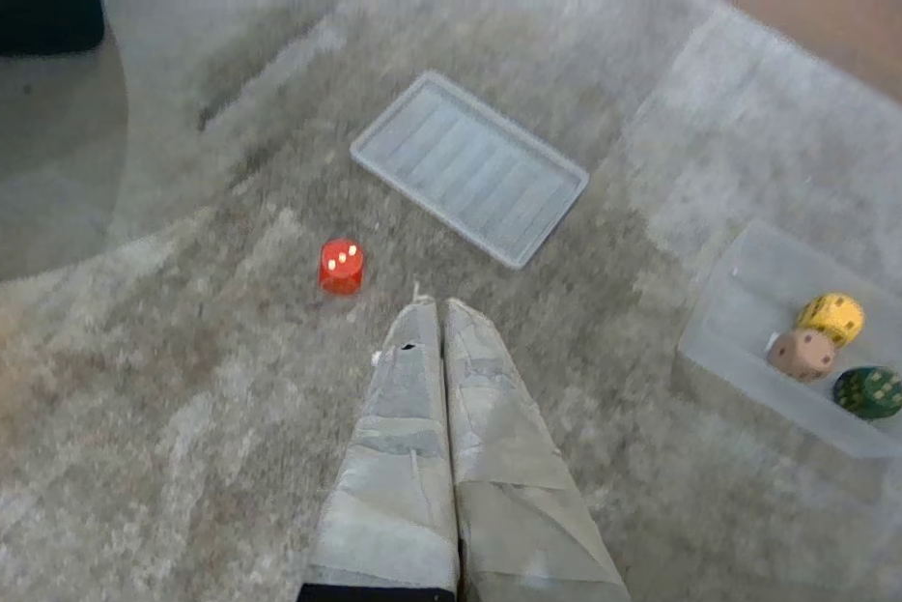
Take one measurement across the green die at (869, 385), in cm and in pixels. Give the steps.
Actual size ~ 5.9 cm
Endpoints: (869, 367), (869, 418)
Apparent size = 418 - 367 = 51 px
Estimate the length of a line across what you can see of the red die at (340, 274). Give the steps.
Actual size ~ 6.2 cm
Endpoints: (338, 294), (344, 239)
Apparent size = sqrt((344 - 338)**2 + (294 - 239)**2) = 55 px
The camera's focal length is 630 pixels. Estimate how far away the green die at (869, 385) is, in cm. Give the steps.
Distance from the camera = focal length * actual size / apparent size = 630 * 5.9 / 51 = 72.9 cm
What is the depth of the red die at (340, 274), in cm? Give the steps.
Distance from the camera = focal length * actual size / apparent size = 630 * 6.2 / 55 = 71.0 cm
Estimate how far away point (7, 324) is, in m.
0.689
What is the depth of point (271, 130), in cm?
80.7
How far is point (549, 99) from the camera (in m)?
0.868
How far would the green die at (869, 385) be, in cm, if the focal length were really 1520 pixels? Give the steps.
Distance from the camera = focal length * actual size / apparent size = 1520 * 5.9 / 51 = 175.8 cm
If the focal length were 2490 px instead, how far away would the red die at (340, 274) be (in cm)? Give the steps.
Distance from the camera = focal length * actual size / apparent size = 2490 * 6.2 / 55 = 280.7 cm
